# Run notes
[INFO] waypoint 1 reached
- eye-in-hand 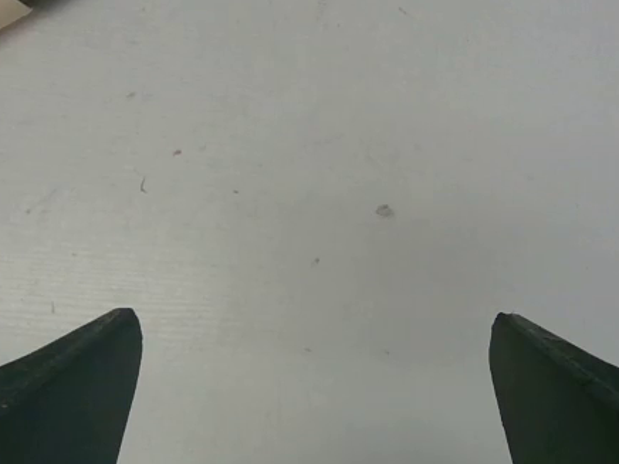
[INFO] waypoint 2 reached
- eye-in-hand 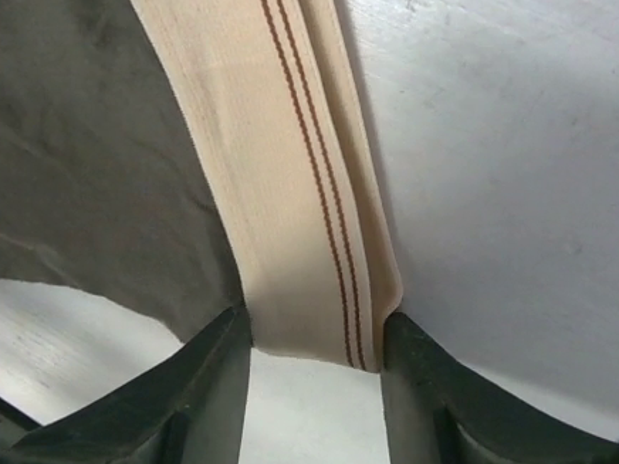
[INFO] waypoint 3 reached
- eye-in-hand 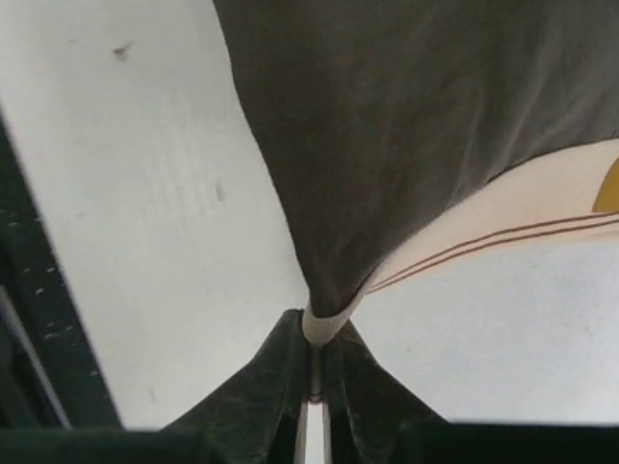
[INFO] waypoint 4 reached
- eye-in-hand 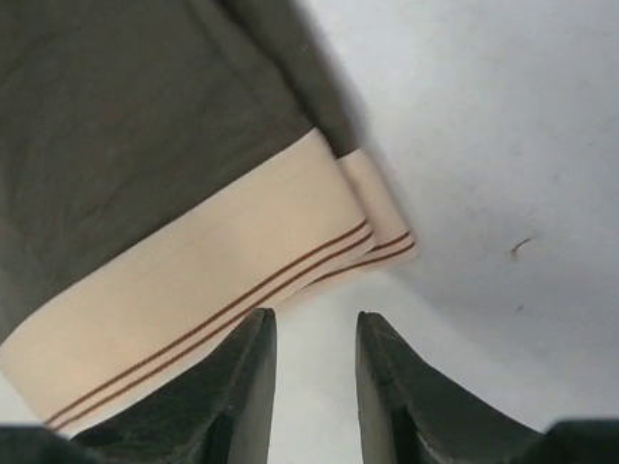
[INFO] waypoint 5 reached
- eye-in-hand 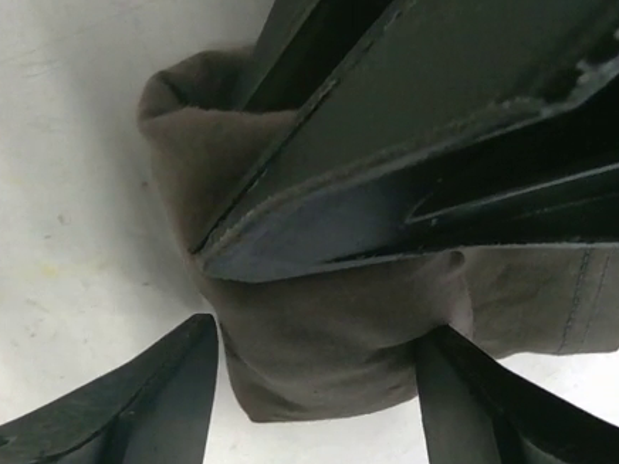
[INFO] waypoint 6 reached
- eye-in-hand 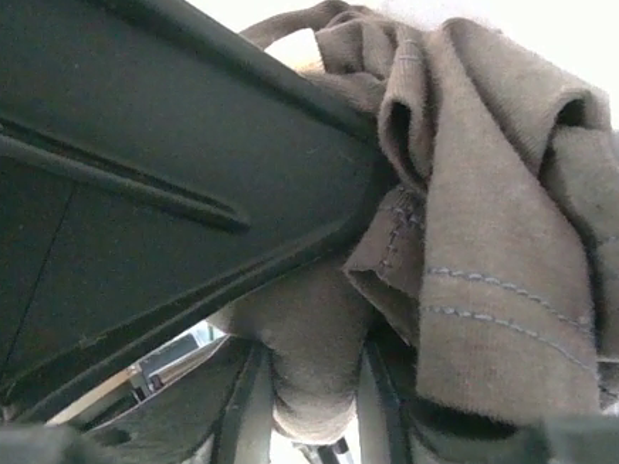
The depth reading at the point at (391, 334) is 12 cm.
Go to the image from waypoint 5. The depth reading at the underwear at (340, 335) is 12 cm.
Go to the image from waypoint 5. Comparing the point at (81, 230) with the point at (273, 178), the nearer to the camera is the point at (273, 178).
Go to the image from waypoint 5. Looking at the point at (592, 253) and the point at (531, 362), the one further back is the point at (531, 362).
